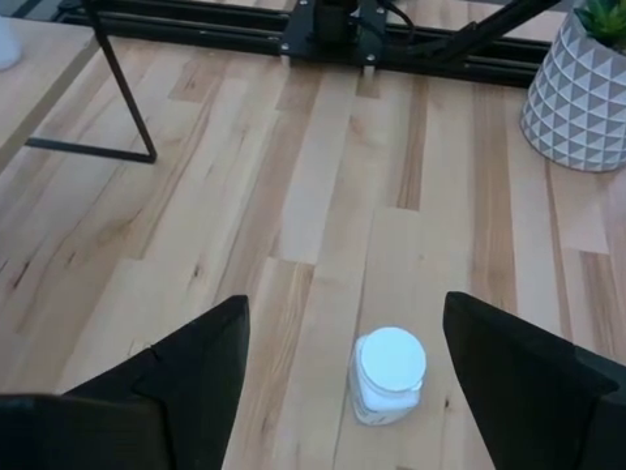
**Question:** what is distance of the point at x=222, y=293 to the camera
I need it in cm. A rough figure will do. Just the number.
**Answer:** 37

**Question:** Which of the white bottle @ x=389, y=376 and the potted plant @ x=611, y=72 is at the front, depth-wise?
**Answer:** white bottle

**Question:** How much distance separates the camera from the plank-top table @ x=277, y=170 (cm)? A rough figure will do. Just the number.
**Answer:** 45

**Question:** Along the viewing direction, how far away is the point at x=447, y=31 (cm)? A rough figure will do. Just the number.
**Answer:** 55

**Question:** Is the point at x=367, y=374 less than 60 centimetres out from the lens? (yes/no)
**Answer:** Yes

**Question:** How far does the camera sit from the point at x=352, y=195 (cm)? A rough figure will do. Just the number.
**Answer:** 43

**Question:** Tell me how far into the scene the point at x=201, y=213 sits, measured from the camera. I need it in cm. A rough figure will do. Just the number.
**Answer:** 42

